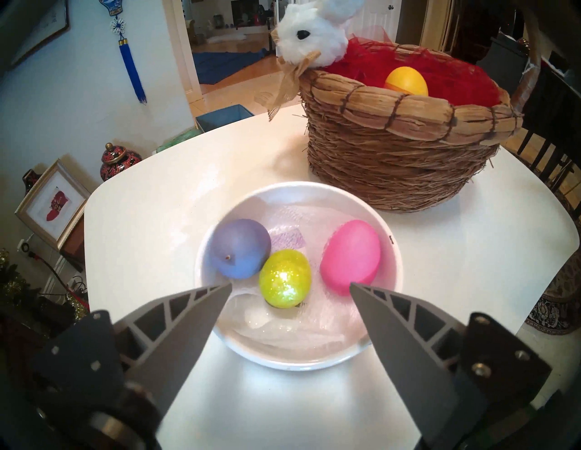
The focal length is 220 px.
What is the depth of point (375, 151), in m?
0.176
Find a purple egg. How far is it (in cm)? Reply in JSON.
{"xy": [241, 248], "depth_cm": 14.2}
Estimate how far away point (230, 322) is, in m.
0.131
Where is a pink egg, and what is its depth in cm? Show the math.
Location: (350, 255)
Edges: (331, 290), (372, 227)
Span in the image = √((372 − 331)² + (290 − 227)²) = 75 px
True span ≈ 5.2 cm
Distance = focal length × true span ÷ span in the image = 220 × 5.2 ÷ 75 = 15.3 cm
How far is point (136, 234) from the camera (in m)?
0.225
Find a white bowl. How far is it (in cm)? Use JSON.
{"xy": [299, 361], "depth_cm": 10.7}
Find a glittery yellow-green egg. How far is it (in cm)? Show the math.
Location: (284, 277)
Edges: (284, 249), (286, 308)
Span in the image = √((286 − 284)² + (308 − 249)²) = 59 px
True span ≈ 3.8 cm
Distance = focal length × true span ÷ span in the image = 220 × 3.8 ÷ 59 = 14.2 cm
